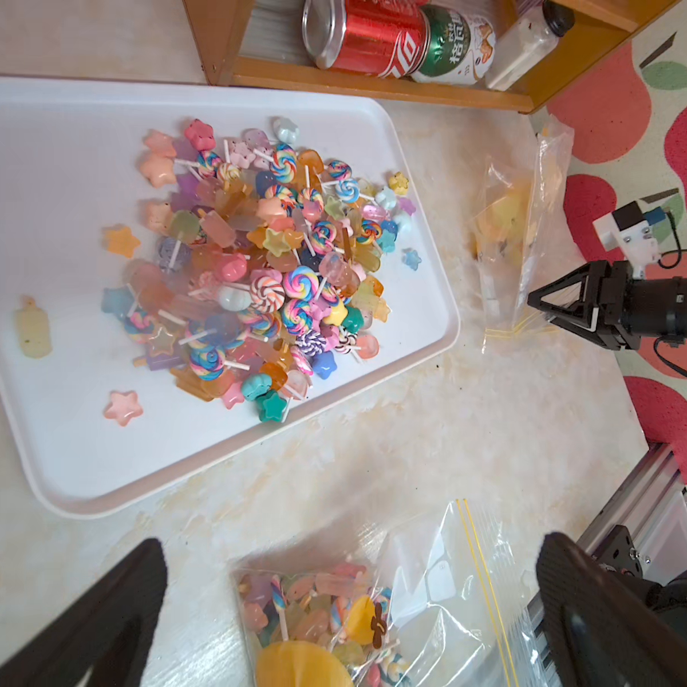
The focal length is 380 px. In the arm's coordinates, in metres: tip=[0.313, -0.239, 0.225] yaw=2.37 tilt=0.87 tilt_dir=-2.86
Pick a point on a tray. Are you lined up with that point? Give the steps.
Tray: at (14, 178)
Spot straight below the gripper: (196, 485)
Error right in the image ≈ -0.129 m
Error up in the image ≈ 0.183 m
Image right, in the arm's axes = (cos(yaw), sin(yaw)) = (cos(2.37), sin(2.37)) = (-0.717, 0.697)
Image up, in the arm's axes = (-sin(yaw), cos(yaw)) = (-0.697, -0.717)
Move = error right × image right + error up × image up = -0.129 × (-0.717, 0.697) + 0.183 × (-0.697, -0.717) = (-0.035, -0.221) m
Goal = tip + move = (0.313, -0.239) + (-0.035, -0.221) = (0.278, -0.460) m
Distance to move = √((-0.035)² + (-0.221)²) = 0.224 m
Lined up (within 0.02 m)? 0.224 ≥ 0.02, so no
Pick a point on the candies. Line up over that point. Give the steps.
Candies: at (262, 268)
Spot straight below the gripper: (196, 485)
Error right in the image ≈ 0.029 m
Error up in the image ≈ 0.147 m
Image right, in the arm's axes = (cos(yaw), sin(yaw)) = (cos(2.37), sin(2.37)) = (-0.717, 0.697)
Image up, in the arm's axes = (-sin(yaw), cos(yaw)) = (-0.697, -0.717)
Move = error right × image right + error up × image up = 0.029 × (-0.717, 0.697) + 0.147 × (-0.697, -0.717) = (-0.123, -0.085) m
Goal = tip + move = (0.313, -0.239) + (-0.123, -0.085) = (0.190, -0.324) m
Distance to move = √((-0.123)² + (-0.085)²) = 0.150 m
Lined up already (within 0.02 m)? 0.150 ≥ 0.02, so no
